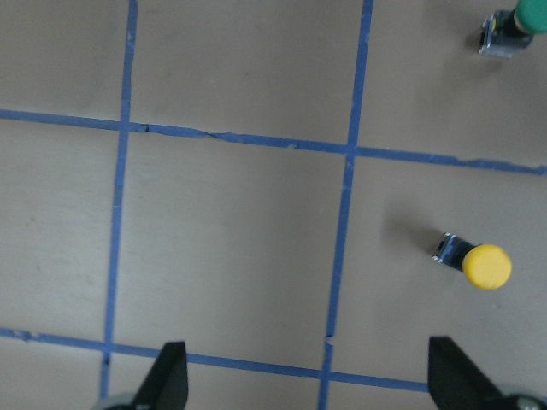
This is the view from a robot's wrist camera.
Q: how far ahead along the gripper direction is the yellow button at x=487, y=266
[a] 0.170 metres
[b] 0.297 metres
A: a
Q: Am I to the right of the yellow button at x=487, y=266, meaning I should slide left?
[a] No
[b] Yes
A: a
